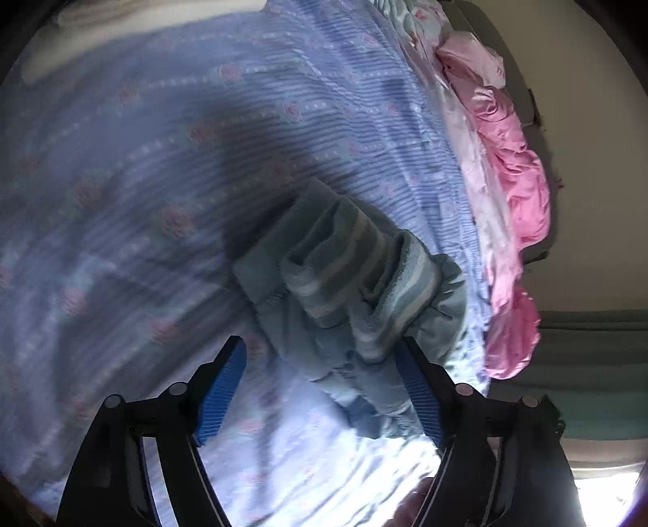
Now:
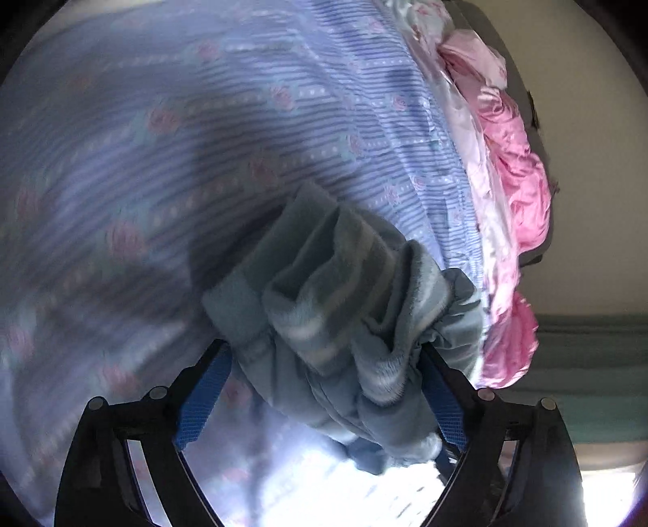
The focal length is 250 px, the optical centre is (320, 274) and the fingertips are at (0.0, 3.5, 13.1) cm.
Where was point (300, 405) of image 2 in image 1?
[306, 356]
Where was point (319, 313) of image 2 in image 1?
[319, 276]
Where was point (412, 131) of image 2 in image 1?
[405, 134]
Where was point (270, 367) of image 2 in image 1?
[282, 318]
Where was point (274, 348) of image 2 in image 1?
[286, 303]
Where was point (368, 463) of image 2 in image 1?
[366, 427]
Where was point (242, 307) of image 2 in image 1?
[263, 271]
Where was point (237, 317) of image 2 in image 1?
[259, 279]
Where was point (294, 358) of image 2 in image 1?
[301, 312]
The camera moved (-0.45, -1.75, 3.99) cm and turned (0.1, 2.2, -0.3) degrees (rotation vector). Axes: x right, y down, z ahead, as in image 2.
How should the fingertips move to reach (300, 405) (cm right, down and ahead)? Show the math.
In image 1: (306, 356)
Lens distortion: too large to triangulate
Depth ≈ 12.1 cm
Right of the camera ≈ -1.1 cm
Down from the camera ≈ 7.0 cm
Offset = (right, down, depth) - fingertips = (-1.1, 7.0, 12.1) - (0.0, 3.5, 13.1) = (-1.1, 3.5, -1.0) cm
Between the fingers? no
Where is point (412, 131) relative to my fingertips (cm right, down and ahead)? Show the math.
In image 1: (405, 134)
Lens distortion: significant, but it mostly cancels in the depth
Without the rotation = (405, 134) rotated by (-0.1, -2.2, 0.3) degrees = (395, 137)
Disparity in x = 395 - 412 = -17 px
Pixels from centre = 395 - 320 = 75 px
Depth = (focal length · move right - pixels from centre · move ahead) / disparity = (250 · (-0.45) - 75 · 3.99) / (-17) = (-112.5 - 299.25) / (-17) = -411.75 / (-17) = 24.2 cm
Right of the camera ≈ 10.7 cm
Down from the camera ≈ -16.8 cm
Offset = (right, down, depth) - fingertips = (10.7, -16.8, 24.2) - (0.0, 3.5, 13.1) = (10.7, -20.3, 11.1) cm
Between the fingers? no
